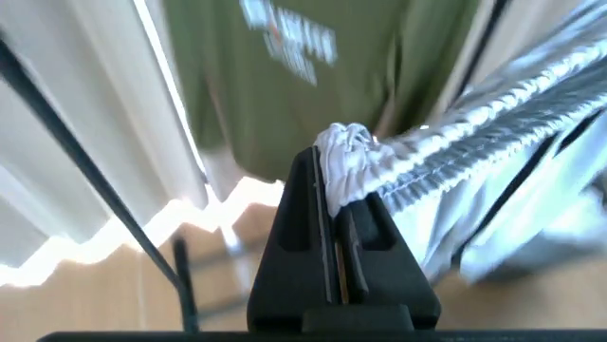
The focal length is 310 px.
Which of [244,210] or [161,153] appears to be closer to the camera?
[161,153]

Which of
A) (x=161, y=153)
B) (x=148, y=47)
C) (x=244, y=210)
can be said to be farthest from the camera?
(x=244, y=210)

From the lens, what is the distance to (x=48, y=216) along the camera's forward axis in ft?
2.547

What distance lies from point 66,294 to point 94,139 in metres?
0.535

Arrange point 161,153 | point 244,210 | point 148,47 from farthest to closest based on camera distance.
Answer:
1. point 244,210
2. point 161,153
3. point 148,47

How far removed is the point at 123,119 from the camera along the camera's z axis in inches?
26.46

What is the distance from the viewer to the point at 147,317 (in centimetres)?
85.6

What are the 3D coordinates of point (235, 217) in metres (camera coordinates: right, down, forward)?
(-0.214, 0.159, 1.035)

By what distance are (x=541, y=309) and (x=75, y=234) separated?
4.461 ft

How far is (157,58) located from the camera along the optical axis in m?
0.585

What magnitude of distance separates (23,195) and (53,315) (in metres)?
0.386

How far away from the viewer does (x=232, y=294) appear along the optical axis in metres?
0.903

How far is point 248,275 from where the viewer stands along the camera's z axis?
37.37 inches

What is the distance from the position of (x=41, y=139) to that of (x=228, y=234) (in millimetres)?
565

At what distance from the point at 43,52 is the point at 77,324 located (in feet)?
2.383

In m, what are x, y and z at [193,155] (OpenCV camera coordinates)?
(-0.270, -0.037, 0.789)

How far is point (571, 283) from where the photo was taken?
939mm

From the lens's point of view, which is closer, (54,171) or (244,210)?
(54,171)

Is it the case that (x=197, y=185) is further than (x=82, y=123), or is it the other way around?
(x=197, y=185)

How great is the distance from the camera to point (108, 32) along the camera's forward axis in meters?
0.535

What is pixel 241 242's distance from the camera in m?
1.004

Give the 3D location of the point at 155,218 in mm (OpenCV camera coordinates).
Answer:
(-437, 146, 928)

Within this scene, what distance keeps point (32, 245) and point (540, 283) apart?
1.489 meters
